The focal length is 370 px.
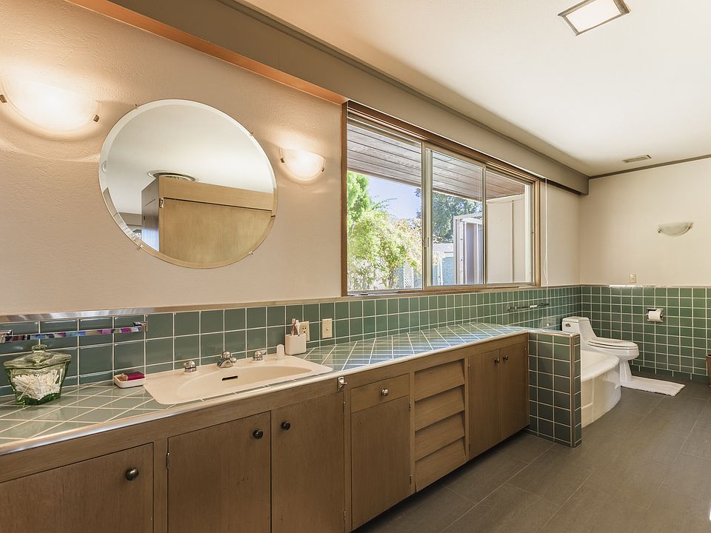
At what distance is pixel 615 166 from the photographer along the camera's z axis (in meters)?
4.41

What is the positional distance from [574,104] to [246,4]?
7.97 ft

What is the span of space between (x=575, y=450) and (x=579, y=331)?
2054 millimetres

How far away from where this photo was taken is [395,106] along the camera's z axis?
252cm

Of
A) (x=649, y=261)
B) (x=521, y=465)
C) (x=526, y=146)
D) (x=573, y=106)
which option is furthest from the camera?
(x=649, y=261)

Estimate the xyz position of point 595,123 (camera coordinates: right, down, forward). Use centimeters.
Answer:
(210, -125, 320)

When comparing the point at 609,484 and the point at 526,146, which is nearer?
the point at 609,484

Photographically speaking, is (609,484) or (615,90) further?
(615,90)

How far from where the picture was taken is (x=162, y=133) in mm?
1730

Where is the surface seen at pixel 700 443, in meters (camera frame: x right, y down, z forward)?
(2.45, 1.26, 2.57)

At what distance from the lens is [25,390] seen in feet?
4.12

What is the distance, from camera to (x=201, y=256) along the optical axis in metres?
1.82

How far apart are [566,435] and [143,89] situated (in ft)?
10.6

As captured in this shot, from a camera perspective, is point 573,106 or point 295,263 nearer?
point 295,263

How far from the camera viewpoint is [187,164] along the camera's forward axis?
1.81 m

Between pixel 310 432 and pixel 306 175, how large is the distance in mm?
1369

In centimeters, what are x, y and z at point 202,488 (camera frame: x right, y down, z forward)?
(-51, 75, 128)

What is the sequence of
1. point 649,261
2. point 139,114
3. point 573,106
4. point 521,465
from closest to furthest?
point 139,114, point 521,465, point 573,106, point 649,261

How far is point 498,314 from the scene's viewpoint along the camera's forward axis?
345cm

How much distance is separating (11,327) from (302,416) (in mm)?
1081

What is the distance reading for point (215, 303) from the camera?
6.04 feet

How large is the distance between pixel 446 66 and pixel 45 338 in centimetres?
246

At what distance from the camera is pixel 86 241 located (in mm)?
1524
